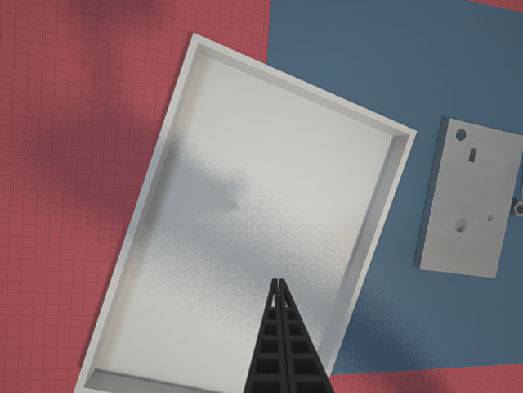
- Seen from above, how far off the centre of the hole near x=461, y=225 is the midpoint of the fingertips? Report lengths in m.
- 0.22 meters.
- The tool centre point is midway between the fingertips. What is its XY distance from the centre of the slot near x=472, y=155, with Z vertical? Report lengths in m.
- 0.24 meters.
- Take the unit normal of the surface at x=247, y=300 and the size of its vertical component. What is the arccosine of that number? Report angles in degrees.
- 0 degrees.
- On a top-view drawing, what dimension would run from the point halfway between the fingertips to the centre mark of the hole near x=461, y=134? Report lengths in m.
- 0.24 meters.
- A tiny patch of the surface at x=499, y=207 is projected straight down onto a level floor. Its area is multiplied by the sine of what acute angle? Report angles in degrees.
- 90 degrees.
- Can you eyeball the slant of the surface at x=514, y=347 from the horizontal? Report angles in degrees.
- 0 degrees.
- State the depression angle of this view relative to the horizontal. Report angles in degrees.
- 80 degrees.
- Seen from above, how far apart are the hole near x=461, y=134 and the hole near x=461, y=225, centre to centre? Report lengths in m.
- 0.09 meters.
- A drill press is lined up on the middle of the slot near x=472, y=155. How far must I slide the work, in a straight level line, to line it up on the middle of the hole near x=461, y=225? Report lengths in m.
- 0.07 meters.
